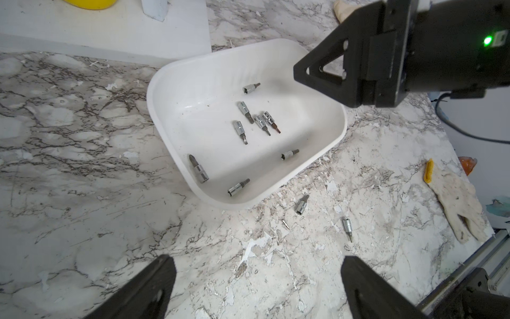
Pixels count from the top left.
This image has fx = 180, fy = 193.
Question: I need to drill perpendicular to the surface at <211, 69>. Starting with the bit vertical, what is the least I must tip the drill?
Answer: About 80°

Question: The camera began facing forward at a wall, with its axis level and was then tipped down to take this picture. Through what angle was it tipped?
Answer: About 63°

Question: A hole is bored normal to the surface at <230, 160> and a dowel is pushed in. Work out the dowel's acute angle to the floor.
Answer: About 88°

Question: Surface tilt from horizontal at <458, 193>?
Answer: About 2°

